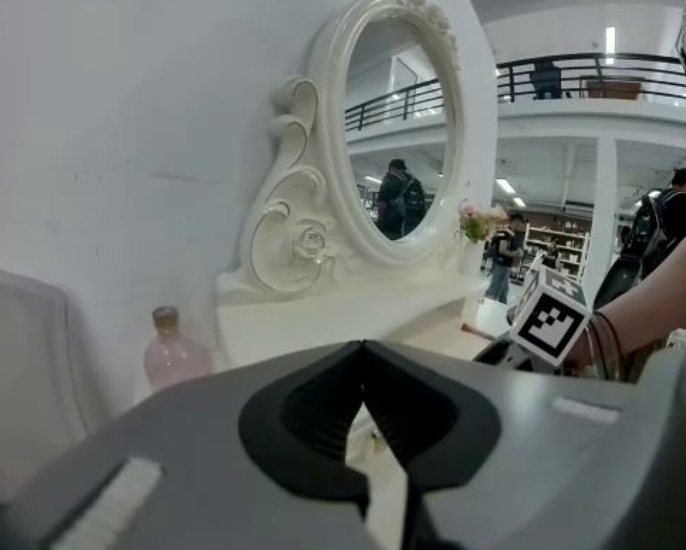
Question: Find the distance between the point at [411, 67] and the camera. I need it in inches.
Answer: It's about 14.6 inches away.

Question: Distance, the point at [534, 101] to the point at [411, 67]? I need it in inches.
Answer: It comes to 113.8 inches.

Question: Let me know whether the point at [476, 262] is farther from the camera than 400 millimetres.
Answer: Yep

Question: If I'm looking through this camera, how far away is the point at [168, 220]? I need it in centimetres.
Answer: Approximately 23.2 centimetres.

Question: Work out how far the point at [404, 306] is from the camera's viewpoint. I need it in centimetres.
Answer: 37.4 centimetres, roughly.

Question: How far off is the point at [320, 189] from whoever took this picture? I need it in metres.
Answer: It's 0.299 metres away.

